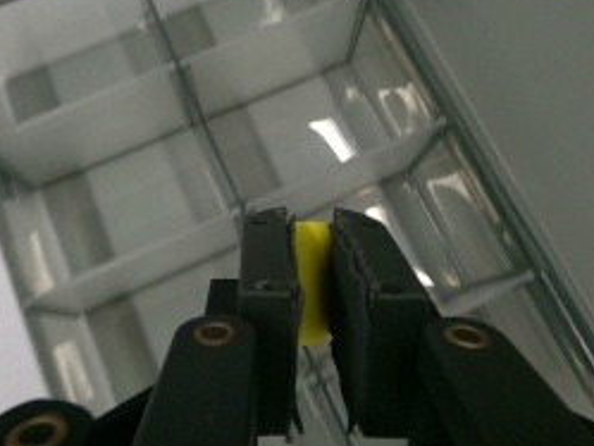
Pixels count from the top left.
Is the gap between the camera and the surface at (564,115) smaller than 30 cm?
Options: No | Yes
Yes
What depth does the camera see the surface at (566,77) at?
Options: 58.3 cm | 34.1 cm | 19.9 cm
19.9 cm
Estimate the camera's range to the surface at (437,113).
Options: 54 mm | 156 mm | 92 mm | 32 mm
156 mm
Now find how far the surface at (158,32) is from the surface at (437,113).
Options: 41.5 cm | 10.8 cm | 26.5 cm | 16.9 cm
10.8 cm
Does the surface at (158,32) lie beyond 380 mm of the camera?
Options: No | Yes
No
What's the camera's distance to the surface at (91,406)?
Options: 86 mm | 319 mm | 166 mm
166 mm
